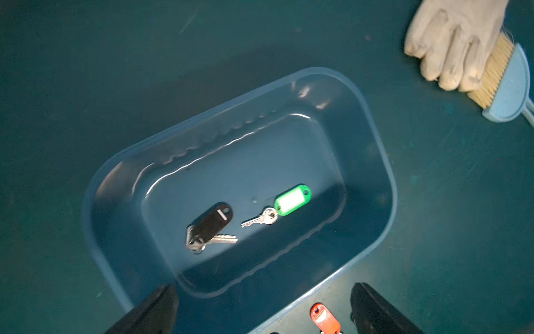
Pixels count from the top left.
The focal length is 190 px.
Determine whether the gripper fingers lie to the left or right of the black-tagged key at (x=206, y=228) in image coordinates.
=> right
Does shifting the gripper rightward move it away from the green-tagged key at (x=288, y=202)? Yes or no?
=> no
